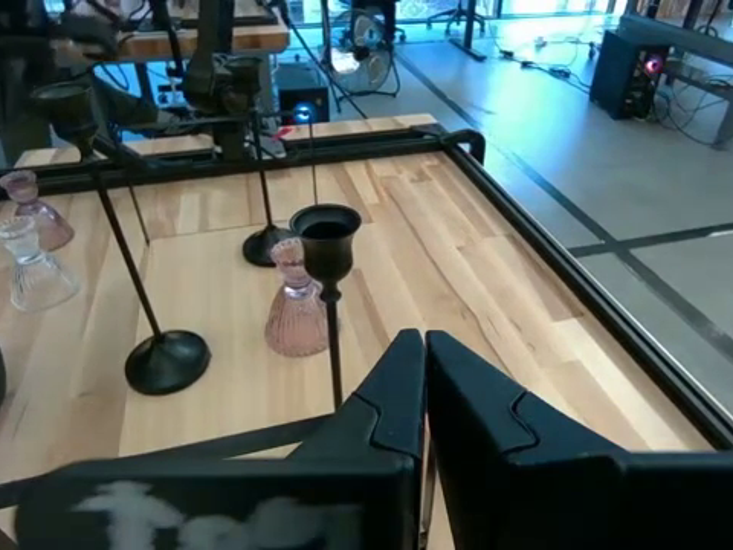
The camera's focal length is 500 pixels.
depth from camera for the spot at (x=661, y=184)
Estimated at 2.831 meters.

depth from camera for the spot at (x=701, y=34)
Estimated at 3.193 meters.

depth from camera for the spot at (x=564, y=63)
Estimated at 4.640 meters.

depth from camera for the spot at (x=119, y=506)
Estimated at 0.035 meters.

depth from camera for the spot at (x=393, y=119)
Estimated at 0.995 meters.

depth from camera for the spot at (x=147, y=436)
Estimated at 0.379 meters.

